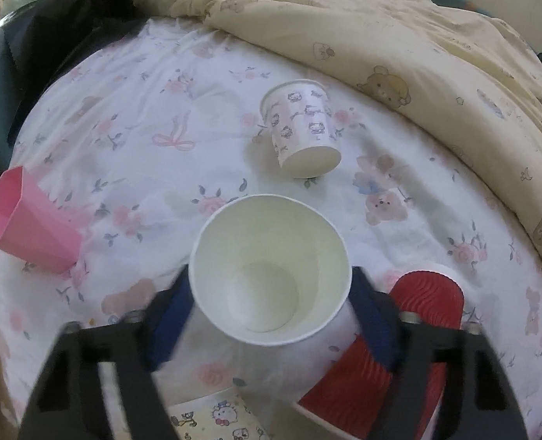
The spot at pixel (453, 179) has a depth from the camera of 21 cm.
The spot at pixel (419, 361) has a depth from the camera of 5 cm.
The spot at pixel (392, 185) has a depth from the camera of 22 cm.
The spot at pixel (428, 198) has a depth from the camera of 20 cm.
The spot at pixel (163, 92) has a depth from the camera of 25 cm.
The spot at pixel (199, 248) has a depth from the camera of 10 cm.
